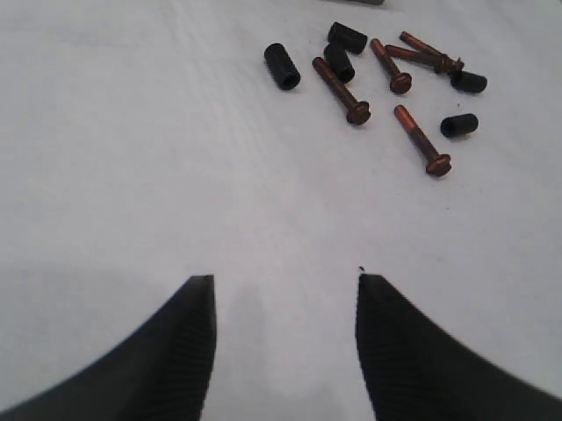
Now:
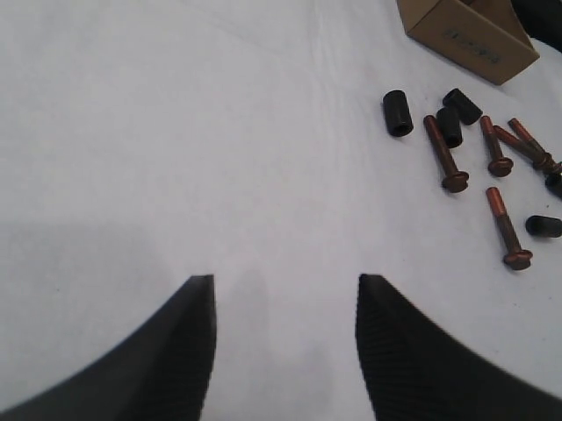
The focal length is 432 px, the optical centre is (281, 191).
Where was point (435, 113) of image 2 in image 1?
[323, 53]
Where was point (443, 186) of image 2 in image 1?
[348, 121]
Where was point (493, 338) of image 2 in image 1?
[434, 246]
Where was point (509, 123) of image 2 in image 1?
[401, 37]
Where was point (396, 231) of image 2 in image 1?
[312, 181]
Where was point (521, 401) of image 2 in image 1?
on the gripper
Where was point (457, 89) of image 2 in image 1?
[336, 23]
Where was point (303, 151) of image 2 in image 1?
[192, 136]
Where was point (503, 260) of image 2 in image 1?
[426, 171]
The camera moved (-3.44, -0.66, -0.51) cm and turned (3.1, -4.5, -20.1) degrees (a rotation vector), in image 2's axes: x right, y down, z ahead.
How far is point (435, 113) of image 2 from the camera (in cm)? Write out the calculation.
In image 1: (323, 53)
Lens distortion: small
With the camera's turn undone = (323, 53) rotated by (-3.1, 4.5, 20.1) degrees = (397, 105)
Parallax in x = 397 - 435 = -38 px
Pixels from centre = 397 - 281 = 116 px
Depth = (focal length * move right - pixels from centre * move ahead) / parallax = (432 * (-3.44) - 116 * (-0.51)) / (-38) = (-1486.08 - (-59.16)) / (-38) = -1426.92 / (-38) = 37.6 cm
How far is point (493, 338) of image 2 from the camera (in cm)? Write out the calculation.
In image 1: (434, 246)
Lens distortion: small
With the camera's turn undone = (434, 246) rotated by (-3.1, 4.5, 20.1) degrees = (441, 329)
Parallax in x = 441 - 493 = -52 px
Pixels from centre = 441 - 281 = 160 px
Depth = (focal length * move right - pixels from centre * move ahead) / parallax = (432 * (-3.44) - 160 * (-0.51)) / (-52) = (-1486.08 - (-81.6)) / (-52) = -1404.48 / (-52) = 27.0 cm
